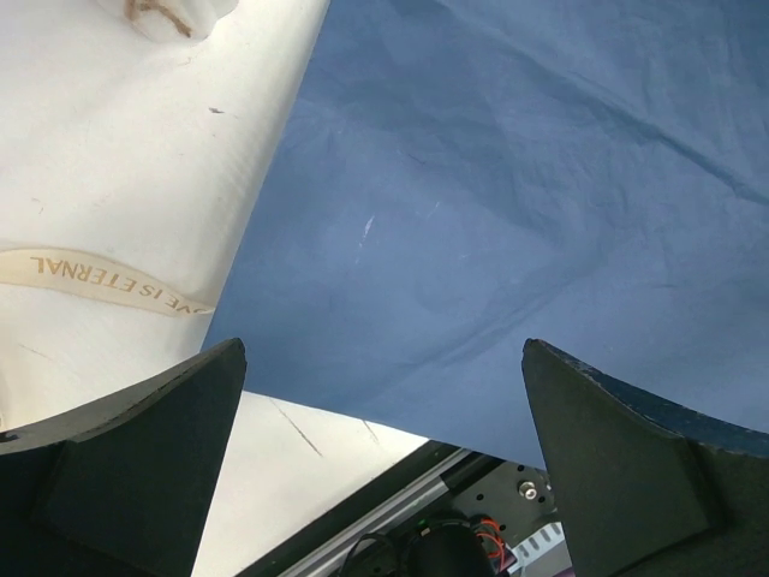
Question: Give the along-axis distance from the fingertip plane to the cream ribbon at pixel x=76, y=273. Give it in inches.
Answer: Approximately 4.1 in.

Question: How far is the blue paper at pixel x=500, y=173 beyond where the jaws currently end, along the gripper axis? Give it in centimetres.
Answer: 17.8 cm or so.

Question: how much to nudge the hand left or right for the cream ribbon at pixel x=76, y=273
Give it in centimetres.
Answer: For the cream ribbon at pixel x=76, y=273: 18.2 cm to the left.

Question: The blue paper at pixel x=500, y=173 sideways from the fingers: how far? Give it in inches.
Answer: 3.0 in to the right or so.

